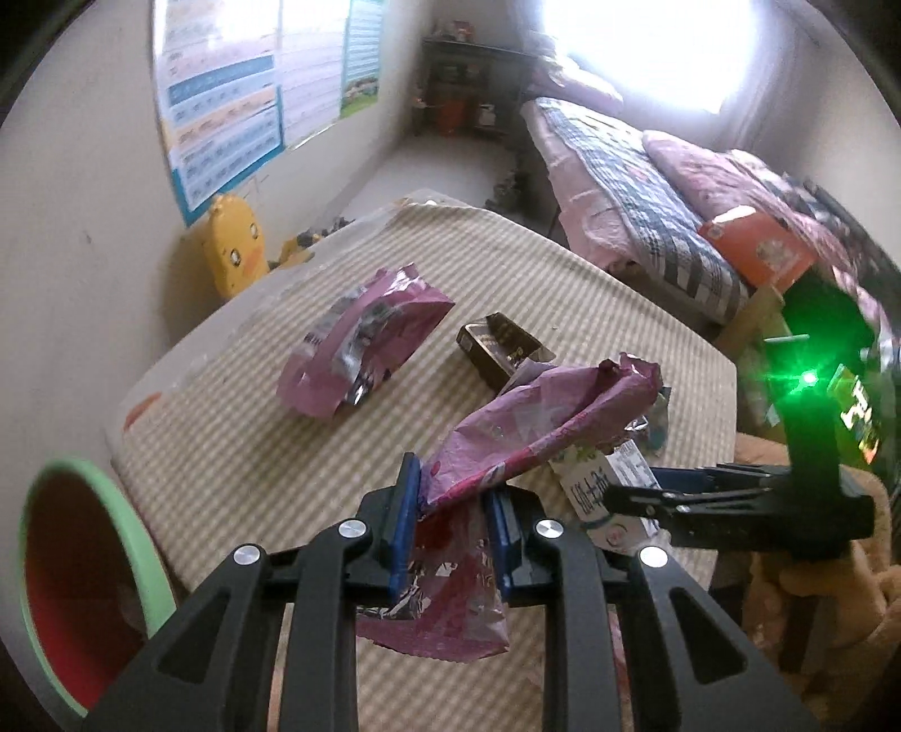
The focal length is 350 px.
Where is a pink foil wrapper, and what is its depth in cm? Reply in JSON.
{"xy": [377, 324], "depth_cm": 25.8}
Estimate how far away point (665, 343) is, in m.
0.357
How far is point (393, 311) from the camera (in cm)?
26.3
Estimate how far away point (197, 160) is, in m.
0.406
